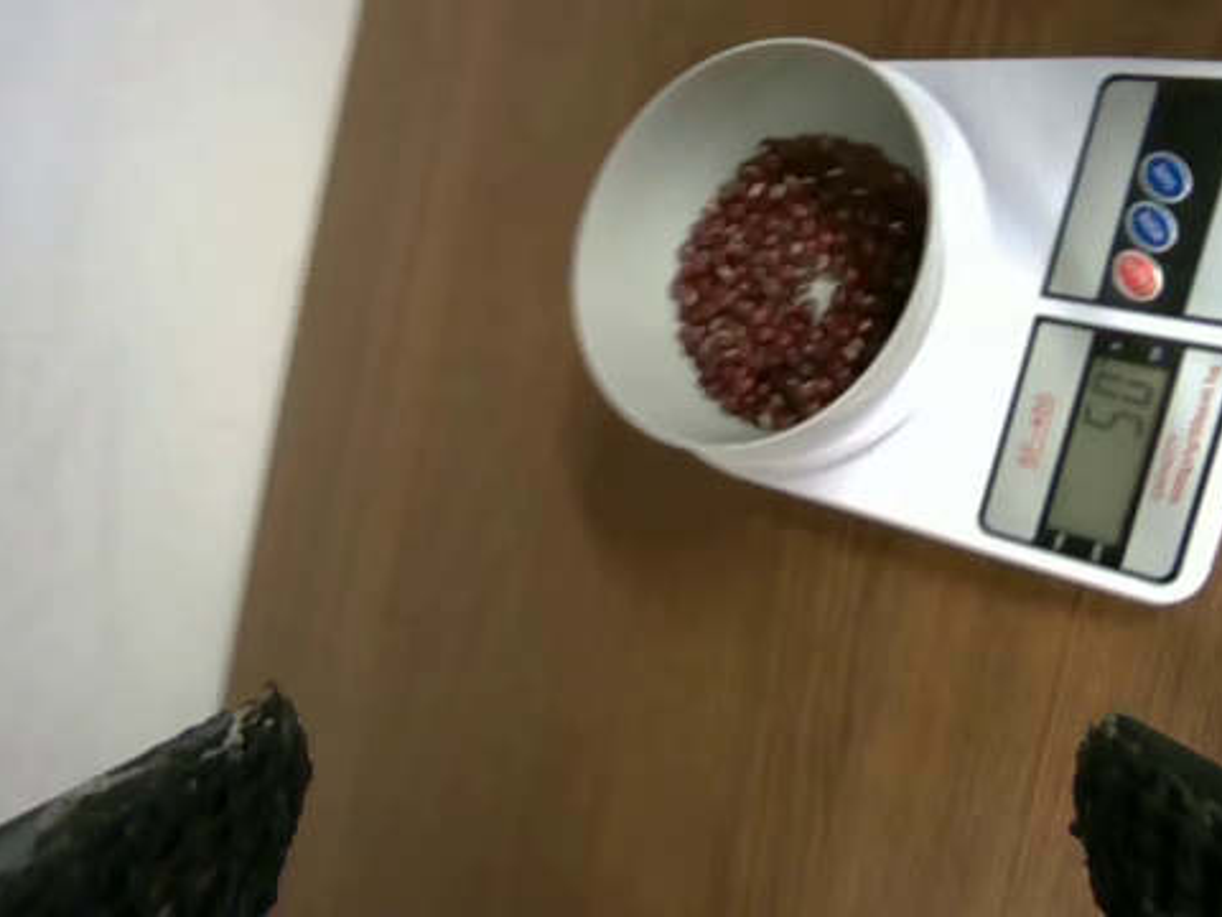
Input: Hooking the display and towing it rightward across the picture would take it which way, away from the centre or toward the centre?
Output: away from the centre
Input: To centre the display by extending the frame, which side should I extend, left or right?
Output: right
